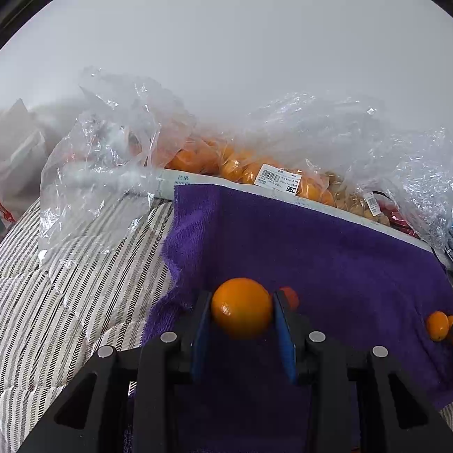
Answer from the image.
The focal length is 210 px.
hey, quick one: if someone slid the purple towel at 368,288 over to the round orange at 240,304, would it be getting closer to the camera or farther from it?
Closer
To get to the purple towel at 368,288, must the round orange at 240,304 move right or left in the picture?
Right
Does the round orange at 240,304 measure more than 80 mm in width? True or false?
False
